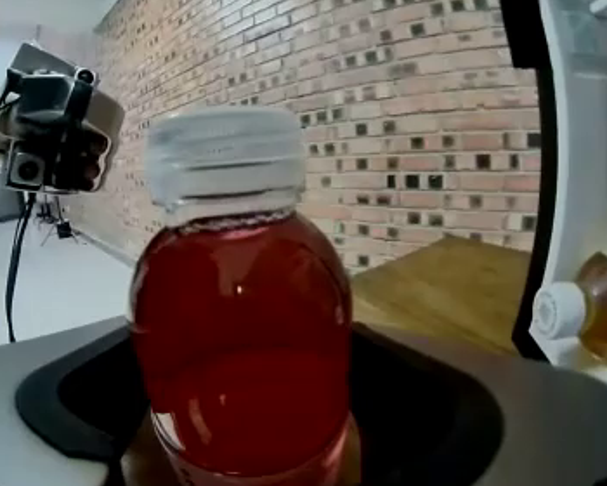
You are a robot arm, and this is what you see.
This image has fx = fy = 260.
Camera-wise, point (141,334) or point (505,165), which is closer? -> Point (141,334) sits closer.
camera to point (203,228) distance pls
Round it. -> Approximately 6 cm.
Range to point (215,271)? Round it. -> It's 6 cm away.
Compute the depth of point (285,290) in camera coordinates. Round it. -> The camera is 6 cm from point (285,290).
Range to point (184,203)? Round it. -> Around 6 cm.
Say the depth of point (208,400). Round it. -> Somewhere near 6 cm.
